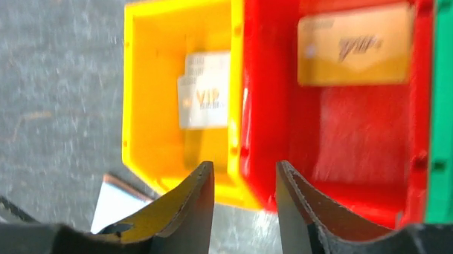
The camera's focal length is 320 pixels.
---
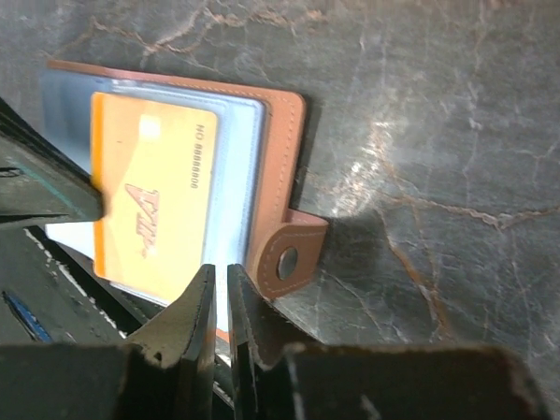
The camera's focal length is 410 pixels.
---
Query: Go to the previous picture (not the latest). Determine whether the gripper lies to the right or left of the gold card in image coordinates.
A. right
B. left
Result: B
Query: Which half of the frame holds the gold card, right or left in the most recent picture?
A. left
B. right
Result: A
